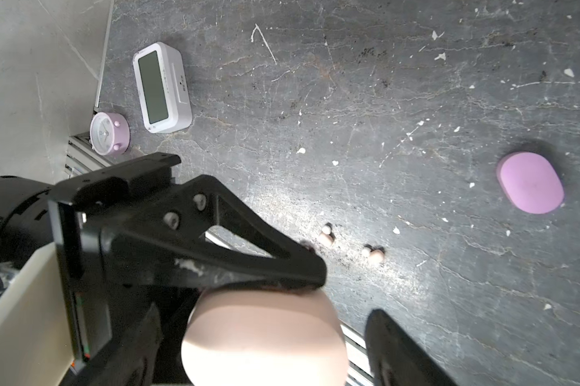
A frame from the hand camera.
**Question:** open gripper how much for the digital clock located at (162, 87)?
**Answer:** Approximately 8.7 centimeters.

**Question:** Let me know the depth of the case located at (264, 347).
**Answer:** Approximately 9.0 centimeters.

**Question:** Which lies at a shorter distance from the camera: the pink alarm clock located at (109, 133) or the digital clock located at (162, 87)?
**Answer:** The digital clock.

